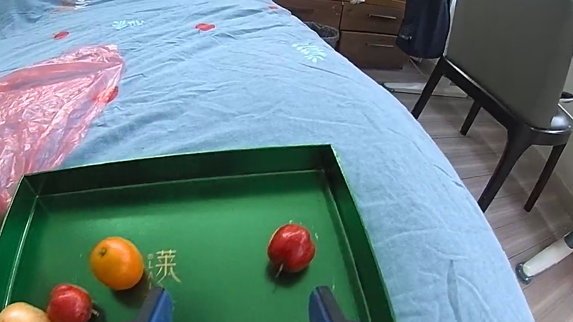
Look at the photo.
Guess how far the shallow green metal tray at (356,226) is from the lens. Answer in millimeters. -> The depth is 236 mm.
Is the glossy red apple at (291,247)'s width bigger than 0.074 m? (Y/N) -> N
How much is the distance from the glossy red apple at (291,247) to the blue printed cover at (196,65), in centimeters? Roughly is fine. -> It comes to 35 cm.
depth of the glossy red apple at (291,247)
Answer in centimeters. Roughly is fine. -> I'd say 22 cm.
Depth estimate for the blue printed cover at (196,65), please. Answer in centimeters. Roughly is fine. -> The blue printed cover at (196,65) sits about 46 cm away.
